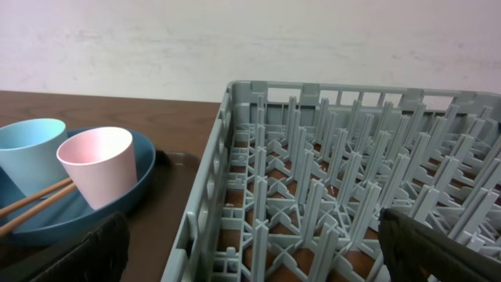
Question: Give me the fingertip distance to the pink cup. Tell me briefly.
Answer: Distance from the fingertips to the pink cup: 21.8 cm.

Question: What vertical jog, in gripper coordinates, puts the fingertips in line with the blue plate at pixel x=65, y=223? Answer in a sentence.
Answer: You'd move 9.9 cm down.

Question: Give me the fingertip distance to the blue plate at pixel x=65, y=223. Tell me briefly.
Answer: Distance from the fingertips to the blue plate: 22.7 cm.

